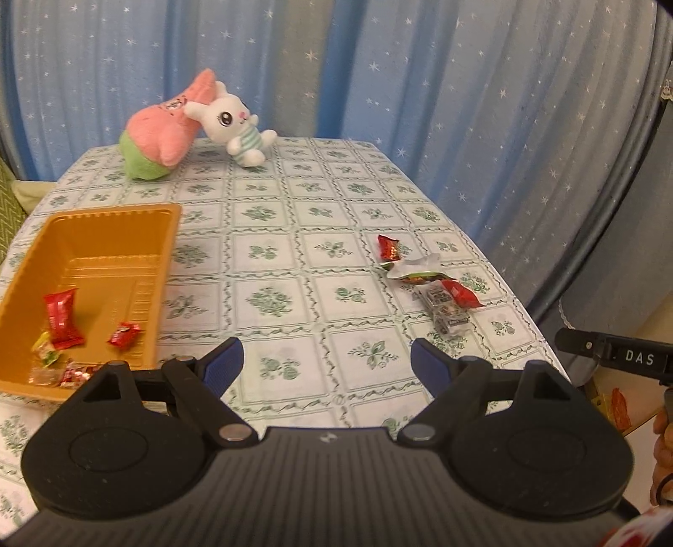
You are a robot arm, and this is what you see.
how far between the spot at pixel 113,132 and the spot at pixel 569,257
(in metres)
Roughly 1.774 m.
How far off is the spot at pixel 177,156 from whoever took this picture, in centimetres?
Roughly 45.9 cm.
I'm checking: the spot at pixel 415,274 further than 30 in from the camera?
No.
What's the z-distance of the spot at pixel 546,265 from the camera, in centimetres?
Roughly 109.5 cm.
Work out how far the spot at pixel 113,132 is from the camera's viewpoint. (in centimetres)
Roughly 78.7 cm.
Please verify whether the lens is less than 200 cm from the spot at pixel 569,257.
Yes.
